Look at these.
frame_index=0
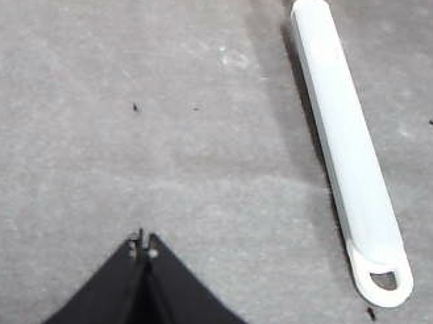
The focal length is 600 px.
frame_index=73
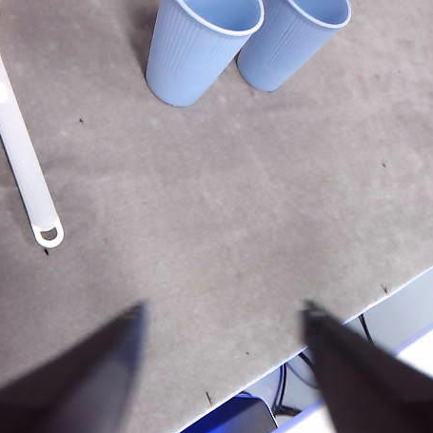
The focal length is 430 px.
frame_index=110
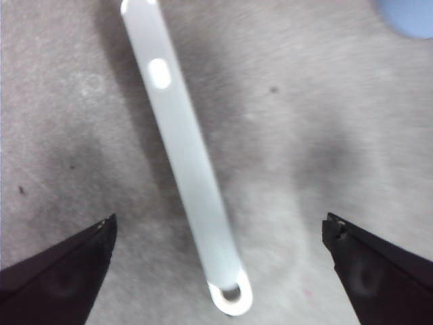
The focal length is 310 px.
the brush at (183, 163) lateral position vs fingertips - left 0.019 m
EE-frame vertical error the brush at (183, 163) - up 0.017 m
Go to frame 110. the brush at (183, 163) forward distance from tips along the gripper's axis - 0.030 m
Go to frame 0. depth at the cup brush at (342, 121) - 0.257 m
